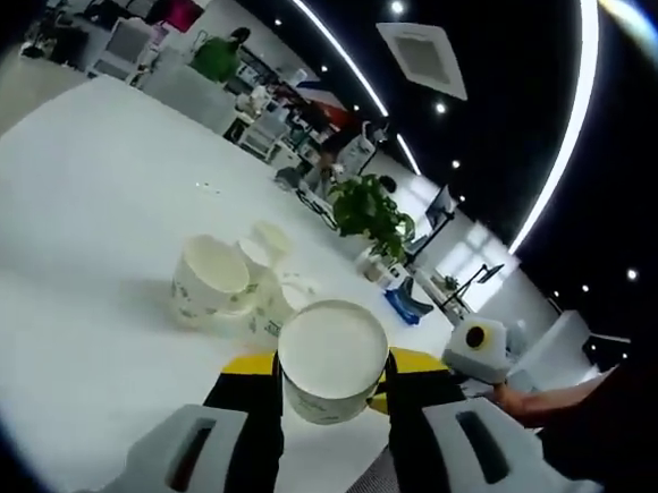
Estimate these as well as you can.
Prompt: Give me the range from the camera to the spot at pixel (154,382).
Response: 142 mm.

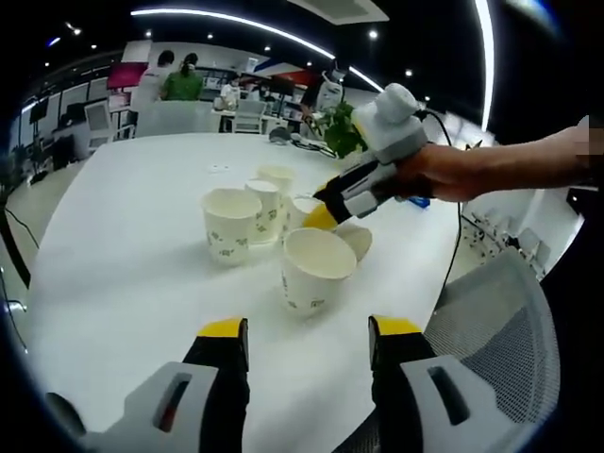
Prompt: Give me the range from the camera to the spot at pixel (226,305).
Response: 201 mm.

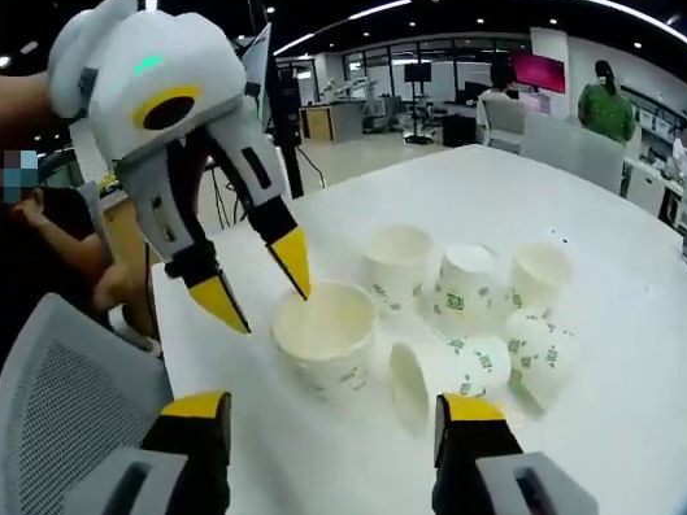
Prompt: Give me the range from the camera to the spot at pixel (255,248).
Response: 448 mm.

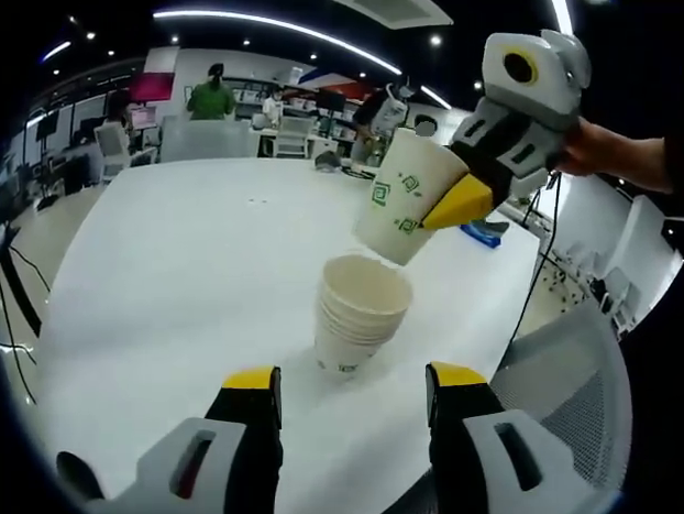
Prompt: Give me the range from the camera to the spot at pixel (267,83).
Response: 3830 mm.

